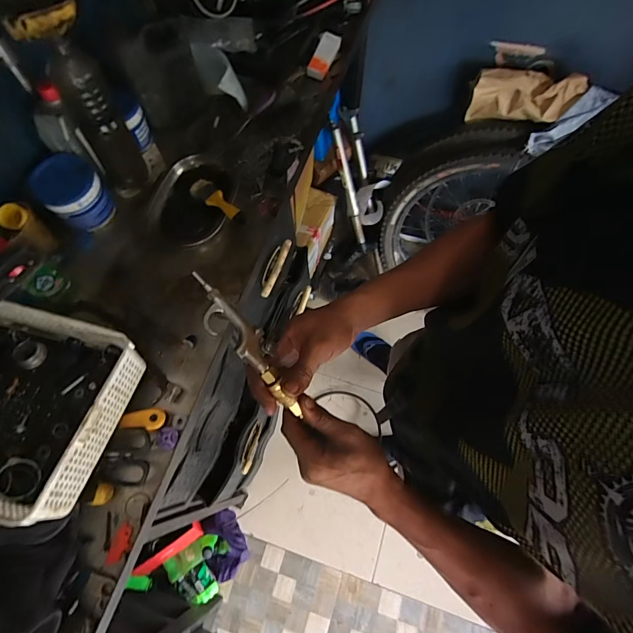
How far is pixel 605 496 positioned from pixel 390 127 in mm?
1297

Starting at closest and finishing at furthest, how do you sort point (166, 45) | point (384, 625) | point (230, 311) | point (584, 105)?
point (230, 311) → point (166, 45) → point (584, 105) → point (384, 625)

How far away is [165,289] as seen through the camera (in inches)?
26.53

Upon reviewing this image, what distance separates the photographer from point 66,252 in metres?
0.701

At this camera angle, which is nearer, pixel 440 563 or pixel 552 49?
pixel 440 563

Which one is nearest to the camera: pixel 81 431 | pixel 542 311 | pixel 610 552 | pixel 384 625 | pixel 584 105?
pixel 610 552

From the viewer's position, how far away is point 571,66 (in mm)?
1089

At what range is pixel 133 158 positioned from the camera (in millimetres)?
736

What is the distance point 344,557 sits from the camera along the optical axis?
128.2 centimetres

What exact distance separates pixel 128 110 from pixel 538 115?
39.77 inches

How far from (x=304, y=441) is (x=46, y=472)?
0.380m

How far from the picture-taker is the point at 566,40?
3.379ft

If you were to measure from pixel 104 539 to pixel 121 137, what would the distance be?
2.196ft

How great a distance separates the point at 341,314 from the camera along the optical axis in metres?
0.418

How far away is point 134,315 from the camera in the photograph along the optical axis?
2.163 feet

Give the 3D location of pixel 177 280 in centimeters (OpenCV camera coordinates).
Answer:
(-24.8, -6.5, 67.2)

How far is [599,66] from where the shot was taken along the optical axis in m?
1.087

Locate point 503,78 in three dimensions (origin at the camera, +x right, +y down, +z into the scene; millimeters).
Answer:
(489, -621, 984)

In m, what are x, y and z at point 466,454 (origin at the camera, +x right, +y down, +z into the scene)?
(0.138, 0.128, 0.349)

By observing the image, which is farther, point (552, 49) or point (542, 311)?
point (552, 49)

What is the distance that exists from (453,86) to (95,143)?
1.003 m

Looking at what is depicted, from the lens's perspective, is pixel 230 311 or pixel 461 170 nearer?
pixel 230 311

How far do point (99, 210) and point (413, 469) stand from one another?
702 millimetres
